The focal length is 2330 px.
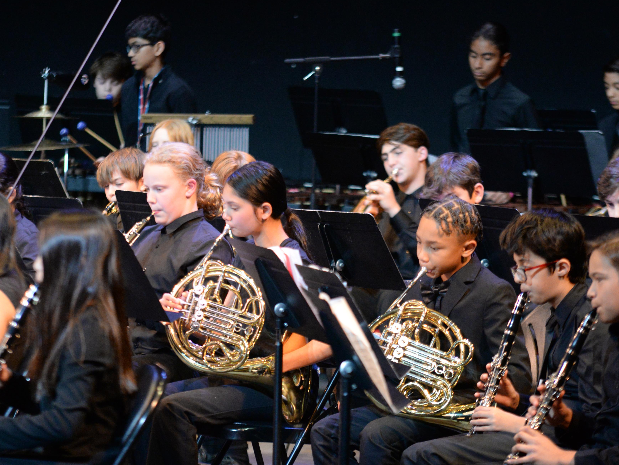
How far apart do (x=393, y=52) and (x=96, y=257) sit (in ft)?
28.9

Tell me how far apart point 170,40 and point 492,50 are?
5498 mm

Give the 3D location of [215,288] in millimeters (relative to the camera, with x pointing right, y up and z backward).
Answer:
(-313, -185, -7763)

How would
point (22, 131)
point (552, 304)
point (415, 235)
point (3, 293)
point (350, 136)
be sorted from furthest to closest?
point (22, 131)
point (350, 136)
point (415, 235)
point (552, 304)
point (3, 293)

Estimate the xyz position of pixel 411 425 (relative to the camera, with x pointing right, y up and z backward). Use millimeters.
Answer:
(319, -604, -7314)

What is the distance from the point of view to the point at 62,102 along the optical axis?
9085 millimetres

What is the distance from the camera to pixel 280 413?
675 cm

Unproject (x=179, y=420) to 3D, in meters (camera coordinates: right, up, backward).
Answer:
(-0.43, -0.62, -7.74)

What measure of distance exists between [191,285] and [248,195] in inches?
16.8

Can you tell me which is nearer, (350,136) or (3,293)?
(3,293)

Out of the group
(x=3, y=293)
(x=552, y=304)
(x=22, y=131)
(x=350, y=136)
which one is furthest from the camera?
(x=22, y=131)

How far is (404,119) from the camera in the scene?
59.2 ft

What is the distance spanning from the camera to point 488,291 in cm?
739

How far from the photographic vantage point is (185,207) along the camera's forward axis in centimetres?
876

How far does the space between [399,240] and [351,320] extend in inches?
205

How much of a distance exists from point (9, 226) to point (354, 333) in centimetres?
118

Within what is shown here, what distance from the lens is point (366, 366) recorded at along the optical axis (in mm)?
5678

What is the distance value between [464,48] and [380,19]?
30.7 inches

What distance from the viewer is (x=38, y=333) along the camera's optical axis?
554 centimetres

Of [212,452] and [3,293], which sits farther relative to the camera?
[212,452]

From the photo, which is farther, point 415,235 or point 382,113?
point 382,113

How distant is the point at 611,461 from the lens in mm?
5769

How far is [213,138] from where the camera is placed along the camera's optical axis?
45.8 feet
